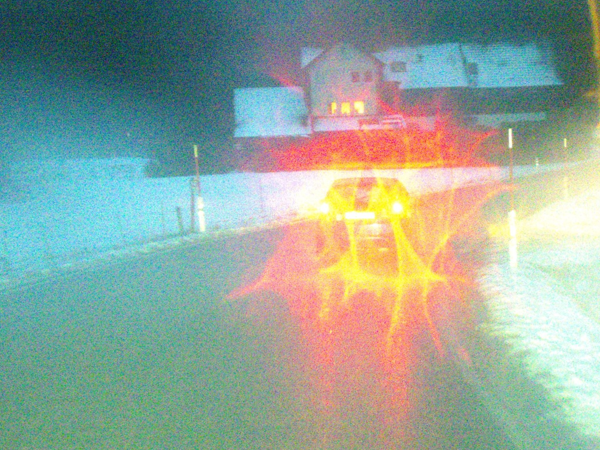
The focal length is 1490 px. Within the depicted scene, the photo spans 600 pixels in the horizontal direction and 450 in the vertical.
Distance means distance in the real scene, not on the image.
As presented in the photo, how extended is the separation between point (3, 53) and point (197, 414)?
27914mm

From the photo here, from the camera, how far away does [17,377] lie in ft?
38.3

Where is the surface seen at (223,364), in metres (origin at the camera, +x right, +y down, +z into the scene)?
(-0.65, 1.17, 12.56)

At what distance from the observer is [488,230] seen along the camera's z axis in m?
24.1

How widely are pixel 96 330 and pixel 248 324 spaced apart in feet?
6.82

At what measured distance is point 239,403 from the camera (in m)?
10.5

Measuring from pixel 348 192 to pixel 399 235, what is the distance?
1.15 meters

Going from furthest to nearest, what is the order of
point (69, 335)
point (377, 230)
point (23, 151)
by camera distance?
1. point (23, 151)
2. point (377, 230)
3. point (69, 335)

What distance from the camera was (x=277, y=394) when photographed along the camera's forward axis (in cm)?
1091

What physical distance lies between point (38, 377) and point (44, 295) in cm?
805

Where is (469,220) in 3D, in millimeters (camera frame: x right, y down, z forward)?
(2765, -72, 24276)

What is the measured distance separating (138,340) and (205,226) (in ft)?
72.6

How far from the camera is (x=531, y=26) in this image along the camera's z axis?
2388cm

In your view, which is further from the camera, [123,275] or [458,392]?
[123,275]

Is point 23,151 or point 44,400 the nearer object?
point 44,400

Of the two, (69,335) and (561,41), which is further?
(561,41)

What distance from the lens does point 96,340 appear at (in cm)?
1430

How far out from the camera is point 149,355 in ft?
43.0

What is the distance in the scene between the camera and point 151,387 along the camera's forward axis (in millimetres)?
11252

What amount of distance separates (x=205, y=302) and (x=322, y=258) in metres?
7.45

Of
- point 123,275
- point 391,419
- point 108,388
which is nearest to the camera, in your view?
point 391,419

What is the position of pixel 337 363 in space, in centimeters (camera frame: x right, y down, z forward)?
(32, 121, 1300)

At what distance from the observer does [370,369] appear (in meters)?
12.6
